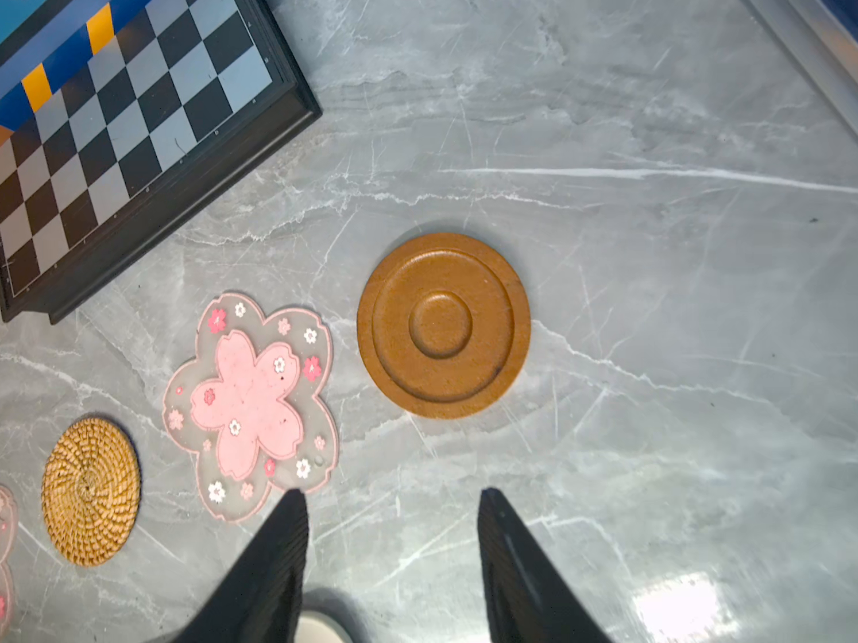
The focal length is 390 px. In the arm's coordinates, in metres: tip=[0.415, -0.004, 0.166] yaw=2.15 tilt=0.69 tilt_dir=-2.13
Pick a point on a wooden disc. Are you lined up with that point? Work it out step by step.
Wooden disc: pixel (443, 325)
Going straight down, the gripper lands at: (467, 415)
Gap right in the image ≈ -0.015 m
Gap up in the image ≈ 0.050 m
Image right, in the arm's axes = (cos(yaw), sin(yaw)) = (cos(2.15), sin(2.15)) = (-0.547, 0.837)
Image up, in the arm's axes = (-sin(yaw), cos(yaw)) = (-0.837, -0.547)
Move = gap right * image right + gap up * image up = -0.015 * (-0.547, 0.837) + 0.050 * (-0.837, -0.547) = (-0.034, -0.040) m
New position = tip + move = (0.415, -0.004) + (-0.034, -0.040) = (0.381, -0.044) m
Distance to move = sqrt((-0.034)^2 + (-0.040)^2) = 0.052 m
Lined up (within 0.02 m)? 0.052 >= 0.02, so no
